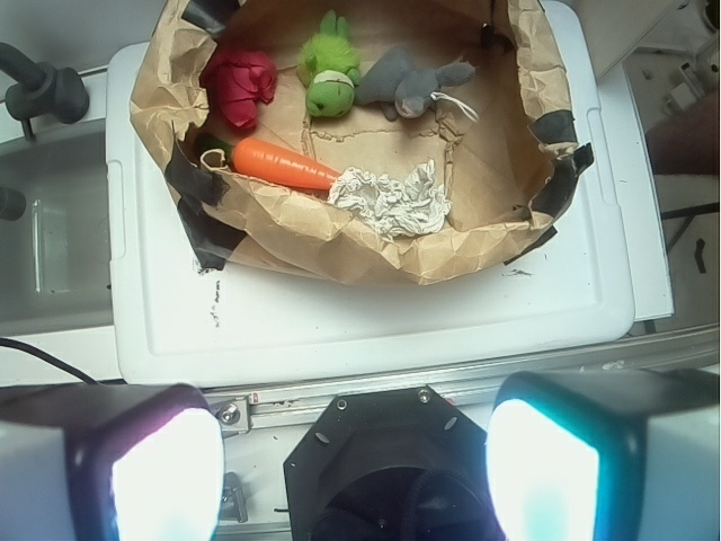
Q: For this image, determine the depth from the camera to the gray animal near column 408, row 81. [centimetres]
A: about 29.5 cm
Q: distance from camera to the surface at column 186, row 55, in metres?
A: about 0.227 m
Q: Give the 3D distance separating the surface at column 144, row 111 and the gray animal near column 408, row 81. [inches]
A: about 7.8 in
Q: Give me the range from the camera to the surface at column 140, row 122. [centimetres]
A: about 22.1 cm
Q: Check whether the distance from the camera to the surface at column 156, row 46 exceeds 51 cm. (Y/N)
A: N
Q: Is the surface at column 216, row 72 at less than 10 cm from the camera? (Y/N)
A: N
